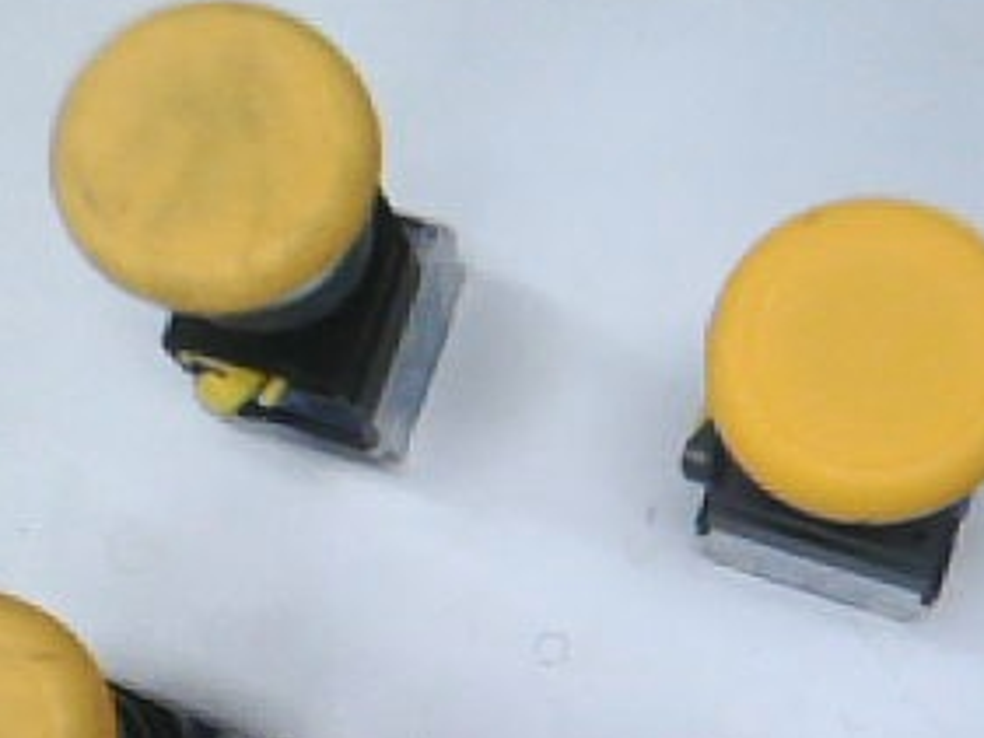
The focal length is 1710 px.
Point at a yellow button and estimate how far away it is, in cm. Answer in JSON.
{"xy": [873, 327], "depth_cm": 19.6}
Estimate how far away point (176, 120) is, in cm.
20.3
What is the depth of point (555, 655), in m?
0.27
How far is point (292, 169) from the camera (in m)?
0.20
